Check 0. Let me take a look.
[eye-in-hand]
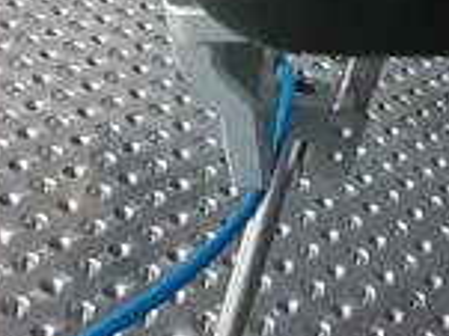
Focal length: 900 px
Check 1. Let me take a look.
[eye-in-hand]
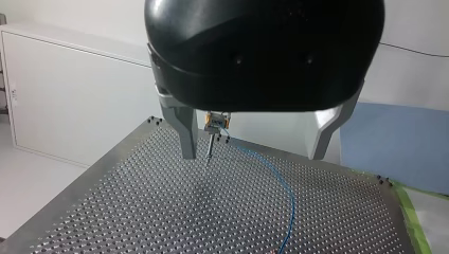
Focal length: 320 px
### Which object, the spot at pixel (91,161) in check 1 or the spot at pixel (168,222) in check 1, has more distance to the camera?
the spot at pixel (91,161) in check 1

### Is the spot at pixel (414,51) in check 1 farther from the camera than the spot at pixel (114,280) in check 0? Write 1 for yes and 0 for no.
1

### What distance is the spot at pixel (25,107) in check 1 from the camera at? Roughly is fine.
1.78 m

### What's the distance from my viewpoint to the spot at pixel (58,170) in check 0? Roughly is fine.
0.36 m

